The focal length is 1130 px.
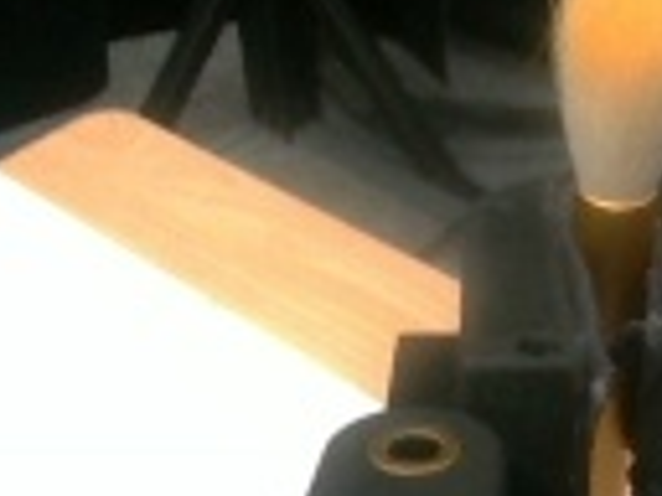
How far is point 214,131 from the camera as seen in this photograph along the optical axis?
1767 millimetres

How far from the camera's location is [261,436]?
46.4cm

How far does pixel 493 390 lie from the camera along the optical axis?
7.8 centimetres

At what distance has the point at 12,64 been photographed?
4.489 feet

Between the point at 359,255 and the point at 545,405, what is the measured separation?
1.634 feet

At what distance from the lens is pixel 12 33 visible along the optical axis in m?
1.343

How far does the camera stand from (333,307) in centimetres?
54.8

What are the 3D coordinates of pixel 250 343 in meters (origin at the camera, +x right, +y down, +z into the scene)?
(-0.033, 0.042, 0.506)

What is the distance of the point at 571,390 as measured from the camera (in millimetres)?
77

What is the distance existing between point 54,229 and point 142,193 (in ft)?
0.217

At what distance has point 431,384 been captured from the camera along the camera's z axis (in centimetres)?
8.8

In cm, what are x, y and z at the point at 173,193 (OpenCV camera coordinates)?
(-8.2, -3.0, 62.6)

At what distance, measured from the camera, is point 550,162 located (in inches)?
64.59

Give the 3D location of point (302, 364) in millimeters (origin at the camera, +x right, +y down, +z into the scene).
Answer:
(-10, 50, 493)
